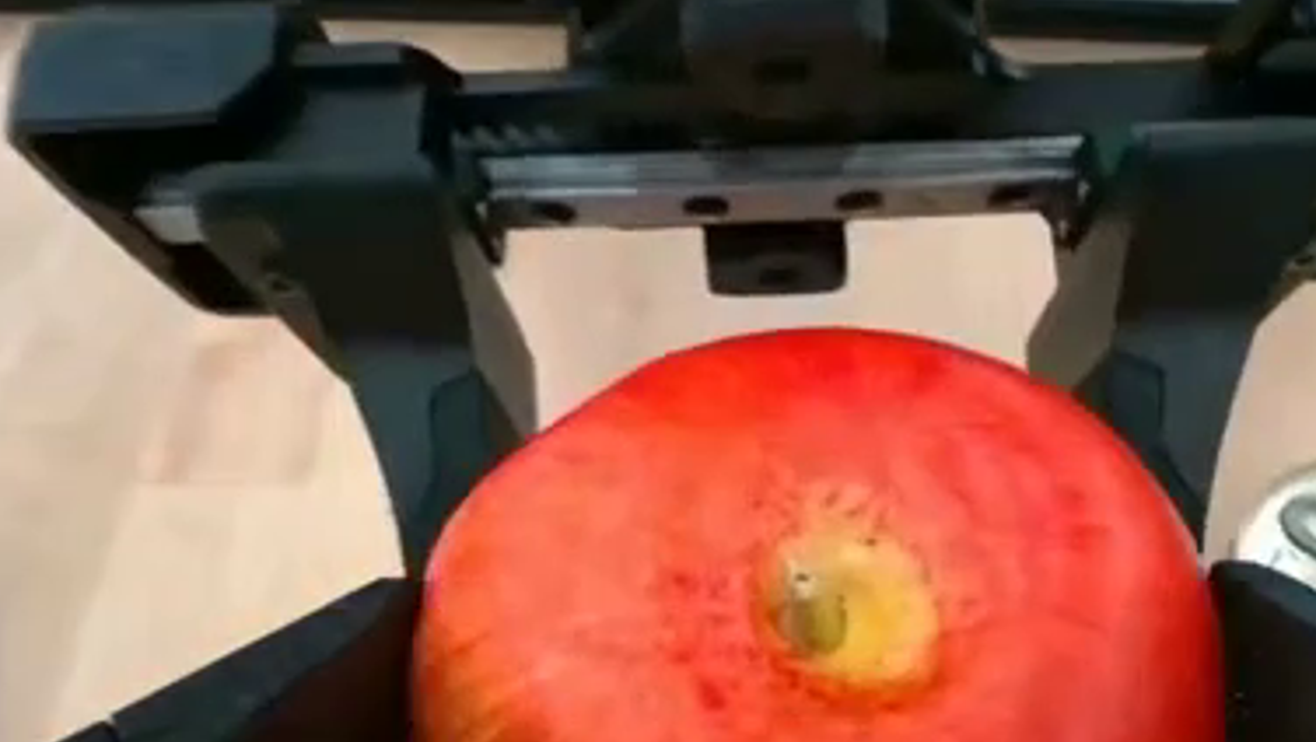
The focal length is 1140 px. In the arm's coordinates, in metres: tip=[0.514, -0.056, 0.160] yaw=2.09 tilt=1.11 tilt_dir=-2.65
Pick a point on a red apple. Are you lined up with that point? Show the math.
Red apple: pixel (820, 649)
Spot straight below the gripper: (807, 607)
Gap right in the image: about -0.002 m
Gap up in the image: about -0.014 m
Image right, in the arm's axes = (cos(yaw), sin(yaw)) = (cos(2.09), sin(2.09)) = (-0.496, 0.868)
Image up, in the arm's axes = (-sin(yaw), cos(yaw)) = (-0.868, -0.496)
Move = gap right * image right + gap up * image up = -0.002 * (-0.496, 0.868) + (-0.014) * (-0.868, -0.496) = (0.013, 0.005) m
Goal = tip + move = (0.514, -0.056) + (0.013, 0.005) = (0.527, -0.051) m
Distance to move = sqrt(0.013^2 + 0.005^2) = 0.014 m
Lined up (within 0.02 m)? 0.014 < 0.02, so yes
